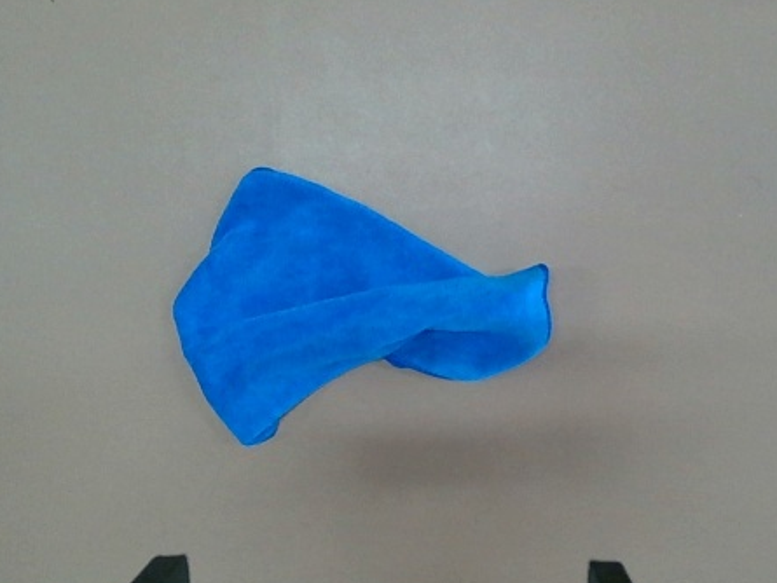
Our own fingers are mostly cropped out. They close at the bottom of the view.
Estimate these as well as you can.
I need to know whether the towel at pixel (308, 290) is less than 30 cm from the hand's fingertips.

No

